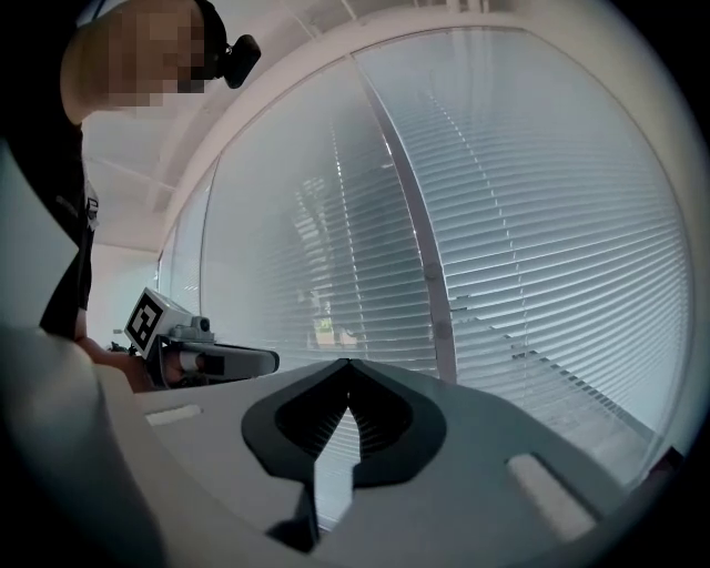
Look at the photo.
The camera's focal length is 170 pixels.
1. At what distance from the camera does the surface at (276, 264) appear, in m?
0.489 meters.
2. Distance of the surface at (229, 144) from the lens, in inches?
35.0 inches.
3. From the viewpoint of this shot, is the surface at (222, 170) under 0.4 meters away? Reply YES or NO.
NO.
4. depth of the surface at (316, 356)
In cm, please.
40.5 centimeters.
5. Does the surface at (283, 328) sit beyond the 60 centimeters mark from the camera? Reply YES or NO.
NO.
